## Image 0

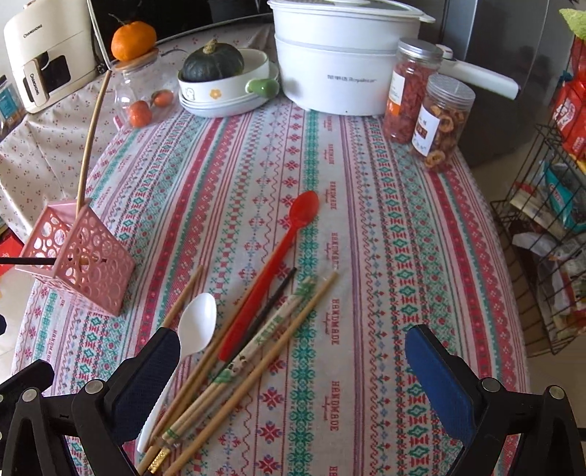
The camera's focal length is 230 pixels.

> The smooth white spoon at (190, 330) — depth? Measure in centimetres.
approximately 21.6 cm
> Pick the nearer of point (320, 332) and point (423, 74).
point (320, 332)
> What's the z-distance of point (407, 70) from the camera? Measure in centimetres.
approximately 26.1 cm
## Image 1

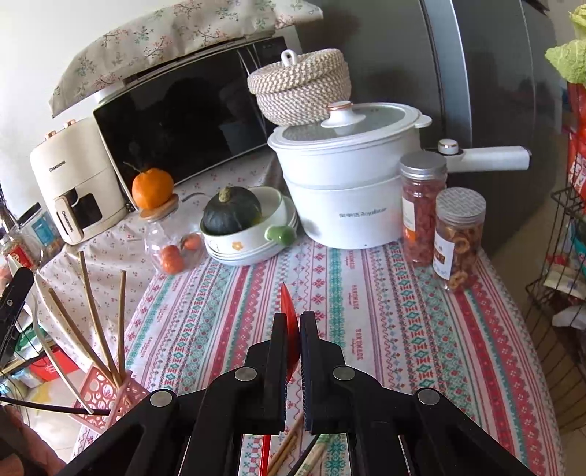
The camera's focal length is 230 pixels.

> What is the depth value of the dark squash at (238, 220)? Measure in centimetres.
approximately 42.5 cm
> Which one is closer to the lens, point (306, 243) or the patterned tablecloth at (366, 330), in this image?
the patterned tablecloth at (366, 330)
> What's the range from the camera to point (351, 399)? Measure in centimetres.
approximately 6.9 cm
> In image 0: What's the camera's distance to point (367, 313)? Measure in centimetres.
approximately 22.6 cm
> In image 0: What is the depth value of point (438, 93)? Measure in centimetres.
approximately 23.3 cm
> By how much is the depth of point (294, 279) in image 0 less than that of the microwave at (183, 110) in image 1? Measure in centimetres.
24.6 cm
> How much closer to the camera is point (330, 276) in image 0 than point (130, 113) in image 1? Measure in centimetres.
19.5 cm
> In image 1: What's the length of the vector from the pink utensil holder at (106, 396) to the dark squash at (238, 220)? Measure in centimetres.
approximately 32.4 cm
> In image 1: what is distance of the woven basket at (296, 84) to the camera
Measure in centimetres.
approximately 34.3 cm
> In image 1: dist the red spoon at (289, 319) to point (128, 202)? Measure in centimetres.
approximately 68.4 cm
